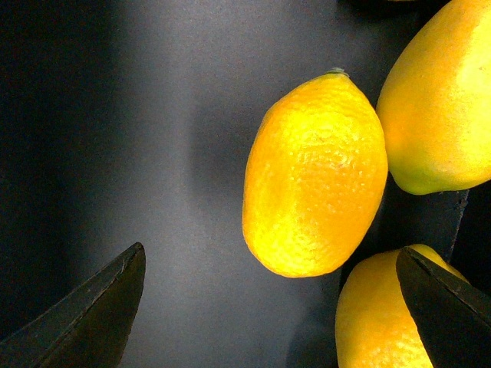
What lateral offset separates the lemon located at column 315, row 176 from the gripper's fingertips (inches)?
Approximately 0.6in right.
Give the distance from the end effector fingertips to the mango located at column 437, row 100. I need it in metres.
0.076m.
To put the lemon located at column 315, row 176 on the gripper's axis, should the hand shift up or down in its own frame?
It's up.
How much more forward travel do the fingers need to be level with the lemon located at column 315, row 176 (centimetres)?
About 1.4cm, forward only.
